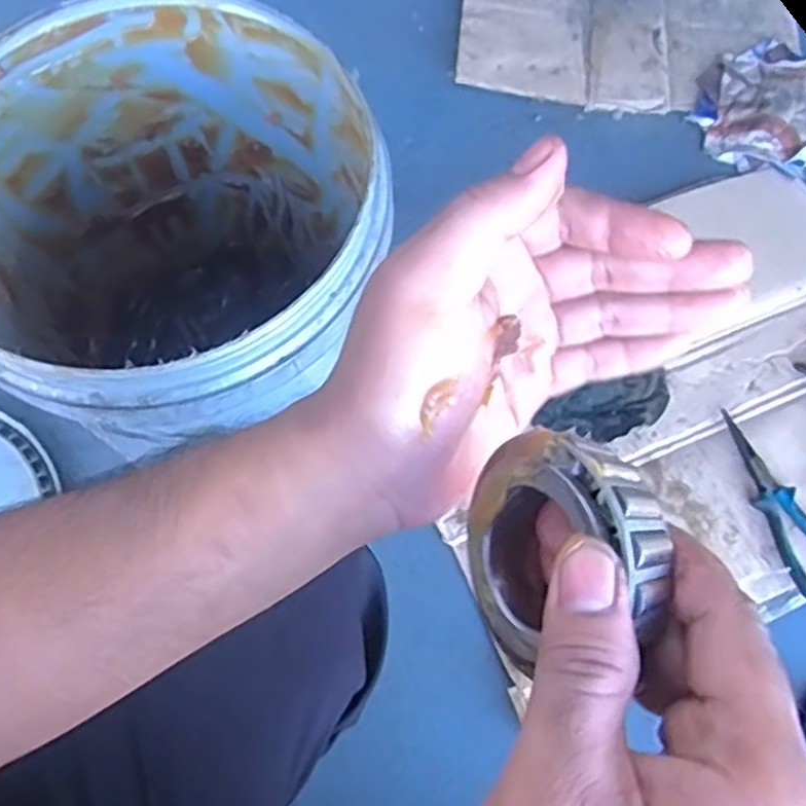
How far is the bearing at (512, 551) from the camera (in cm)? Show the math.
Endpoints: (531, 429), (531, 677)
Actual size: about 7.1 cm
Apparent size = 677 - 429 = 248 px
Focal length: about 780 px
Depth = focal length * actual size / apparent size = 780 * 7.1 / 248 = 22.3 cm
